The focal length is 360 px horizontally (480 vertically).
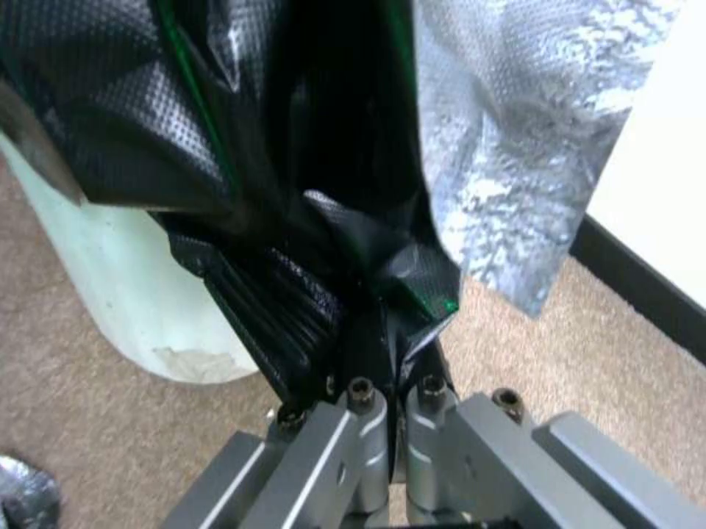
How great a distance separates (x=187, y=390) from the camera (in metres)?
0.287

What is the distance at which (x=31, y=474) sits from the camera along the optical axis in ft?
0.778

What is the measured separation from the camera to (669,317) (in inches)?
20.45

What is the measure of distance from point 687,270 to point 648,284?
47 millimetres

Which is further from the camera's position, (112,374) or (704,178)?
(704,178)

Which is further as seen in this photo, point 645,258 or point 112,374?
point 645,258

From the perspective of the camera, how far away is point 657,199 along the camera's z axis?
46.7 centimetres

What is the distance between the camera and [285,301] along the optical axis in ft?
0.392

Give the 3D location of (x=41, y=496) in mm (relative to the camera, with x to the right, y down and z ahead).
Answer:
(-205, 113, 235)

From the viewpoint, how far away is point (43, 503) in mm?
234

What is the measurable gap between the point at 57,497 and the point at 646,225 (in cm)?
67.7

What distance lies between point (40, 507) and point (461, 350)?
0.360m

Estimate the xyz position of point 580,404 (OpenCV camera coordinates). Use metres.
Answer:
(0.260, 0.117, 0.404)

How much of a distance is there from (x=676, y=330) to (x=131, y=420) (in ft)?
2.268

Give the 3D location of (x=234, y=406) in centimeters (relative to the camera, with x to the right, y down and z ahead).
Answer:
(-9.6, 8.6, 29.4)

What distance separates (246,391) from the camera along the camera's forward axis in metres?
0.301

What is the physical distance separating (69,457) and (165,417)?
0.060 meters

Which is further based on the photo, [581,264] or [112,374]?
[581,264]

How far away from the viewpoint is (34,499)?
23.4 centimetres

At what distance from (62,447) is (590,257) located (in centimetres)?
62.8

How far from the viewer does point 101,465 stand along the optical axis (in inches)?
9.87
